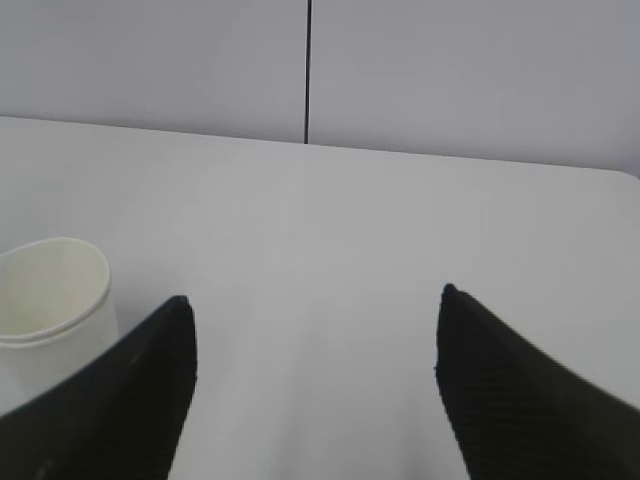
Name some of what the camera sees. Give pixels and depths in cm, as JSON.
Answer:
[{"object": "paper cup", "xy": [50, 301], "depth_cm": 29.4}]

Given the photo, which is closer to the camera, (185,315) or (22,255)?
(185,315)

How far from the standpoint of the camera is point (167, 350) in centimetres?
9.9

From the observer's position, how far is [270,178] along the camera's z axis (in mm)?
522

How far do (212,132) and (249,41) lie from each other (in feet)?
0.408

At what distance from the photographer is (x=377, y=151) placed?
579 millimetres

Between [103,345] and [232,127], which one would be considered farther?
[232,127]

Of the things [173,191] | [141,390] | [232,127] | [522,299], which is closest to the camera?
[141,390]

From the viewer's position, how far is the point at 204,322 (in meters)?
0.356

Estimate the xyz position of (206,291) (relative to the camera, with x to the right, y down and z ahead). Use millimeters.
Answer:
(-90, 54, 382)

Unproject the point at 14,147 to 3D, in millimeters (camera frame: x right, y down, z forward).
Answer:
(-344, -83, 553)

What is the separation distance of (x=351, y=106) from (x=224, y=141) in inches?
6.14

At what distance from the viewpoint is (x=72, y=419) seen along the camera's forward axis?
71 millimetres

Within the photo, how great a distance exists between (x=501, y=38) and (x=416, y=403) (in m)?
0.383

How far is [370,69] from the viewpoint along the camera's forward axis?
53.7 centimetres

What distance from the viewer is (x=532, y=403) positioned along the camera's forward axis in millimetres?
74

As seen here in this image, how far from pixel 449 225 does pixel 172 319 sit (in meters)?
0.391

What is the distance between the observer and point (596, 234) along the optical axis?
1.515 ft
